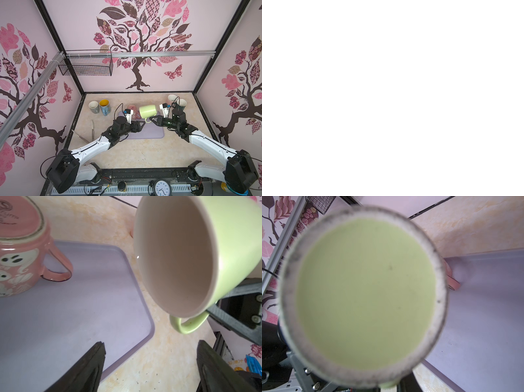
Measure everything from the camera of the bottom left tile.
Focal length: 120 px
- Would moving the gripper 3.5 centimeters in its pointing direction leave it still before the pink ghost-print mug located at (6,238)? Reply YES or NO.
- YES
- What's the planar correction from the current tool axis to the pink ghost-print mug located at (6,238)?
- left by 13.3 centimeters and up by 7.0 centimeters
